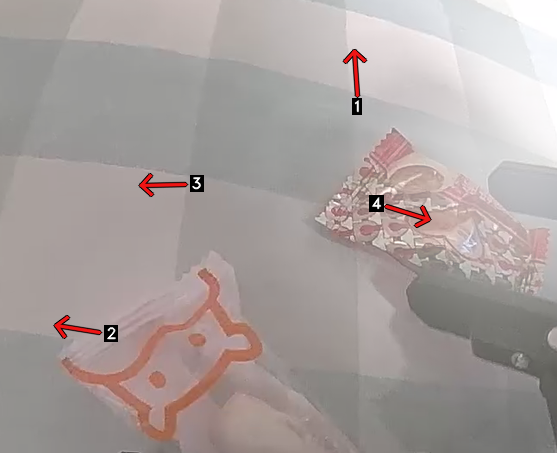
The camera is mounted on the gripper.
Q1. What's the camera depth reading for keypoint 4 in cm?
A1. 17.3 cm.

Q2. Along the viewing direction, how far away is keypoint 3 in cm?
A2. 16.4 cm.

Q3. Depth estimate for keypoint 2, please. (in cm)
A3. 13.6 cm.

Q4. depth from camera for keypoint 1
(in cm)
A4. 22.3 cm.

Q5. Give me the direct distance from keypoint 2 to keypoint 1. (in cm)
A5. 16.3 cm.

